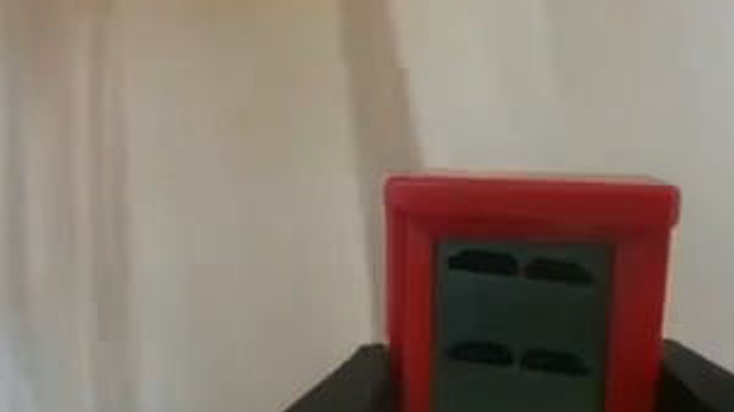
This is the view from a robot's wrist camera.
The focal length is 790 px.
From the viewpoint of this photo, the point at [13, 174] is 16.3 cm away.
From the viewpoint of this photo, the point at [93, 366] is 15.4 cm away.
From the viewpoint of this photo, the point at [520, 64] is 17.6 cm away.
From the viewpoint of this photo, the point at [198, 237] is 16.1 cm away.
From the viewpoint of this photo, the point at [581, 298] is 9.5 cm away.
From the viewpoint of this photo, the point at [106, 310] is 15.7 cm away.
